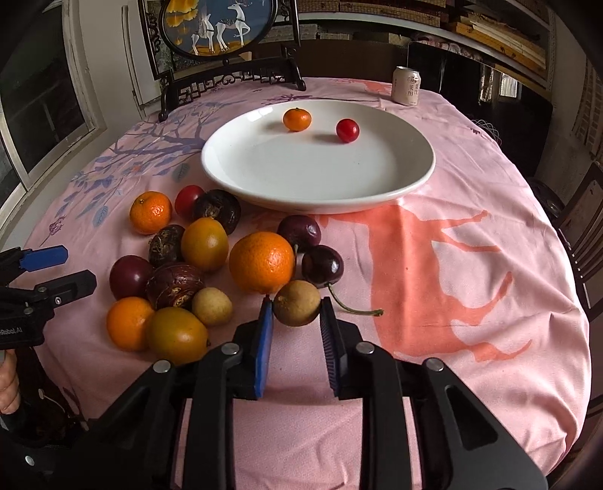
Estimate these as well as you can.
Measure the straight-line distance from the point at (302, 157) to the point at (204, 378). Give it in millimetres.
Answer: 238 millimetres
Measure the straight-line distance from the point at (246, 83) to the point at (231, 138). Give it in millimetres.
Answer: 487 millimetres
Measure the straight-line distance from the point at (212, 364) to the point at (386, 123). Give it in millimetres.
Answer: 326 millimetres
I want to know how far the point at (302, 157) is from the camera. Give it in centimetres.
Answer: 24.8 centimetres
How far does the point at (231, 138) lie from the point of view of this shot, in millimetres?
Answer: 268 millimetres
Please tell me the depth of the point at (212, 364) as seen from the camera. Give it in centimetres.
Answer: 6.5 centimetres
